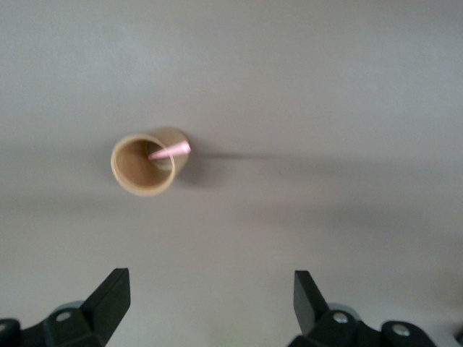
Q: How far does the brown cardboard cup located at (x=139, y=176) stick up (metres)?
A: ~0.119 meters
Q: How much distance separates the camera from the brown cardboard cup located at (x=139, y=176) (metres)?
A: ~0.408 meters
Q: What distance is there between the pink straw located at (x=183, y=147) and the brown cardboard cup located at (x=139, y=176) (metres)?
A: ~0.077 meters
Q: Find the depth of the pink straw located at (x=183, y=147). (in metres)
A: ~0.431 meters
